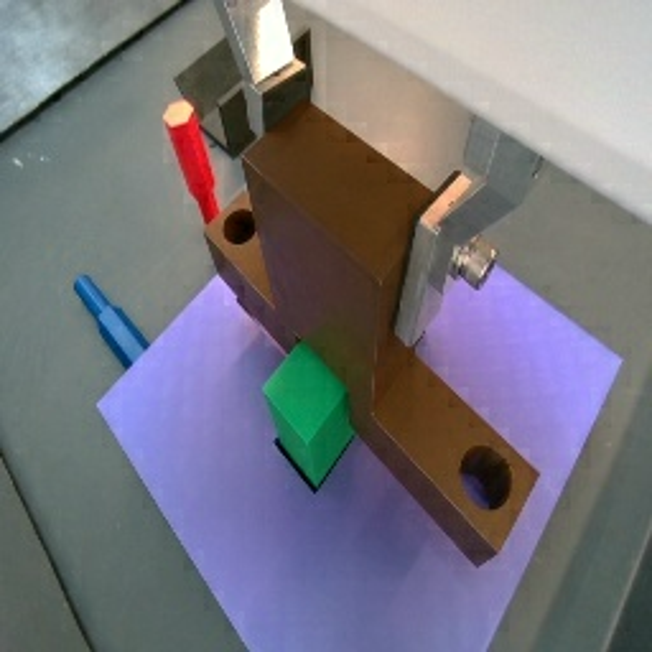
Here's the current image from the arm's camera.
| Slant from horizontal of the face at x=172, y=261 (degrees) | 0 degrees |
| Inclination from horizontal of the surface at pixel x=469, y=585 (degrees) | 1 degree |
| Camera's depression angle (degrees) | 58 degrees |
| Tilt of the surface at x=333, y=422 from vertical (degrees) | 3 degrees |
